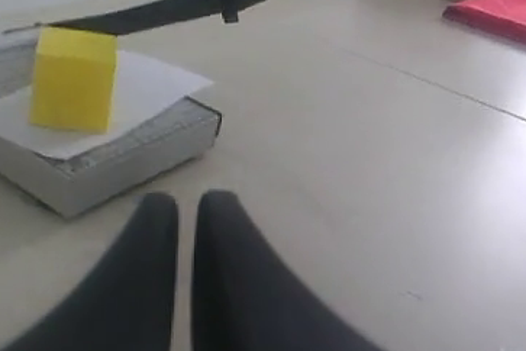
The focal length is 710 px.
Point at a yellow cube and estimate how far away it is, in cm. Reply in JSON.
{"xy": [74, 61], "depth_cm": 54.3}
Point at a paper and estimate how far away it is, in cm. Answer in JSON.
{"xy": [151, 86], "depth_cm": 66.0}
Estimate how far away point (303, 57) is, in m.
0.919
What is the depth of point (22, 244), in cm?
48.3
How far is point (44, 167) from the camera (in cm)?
51.9
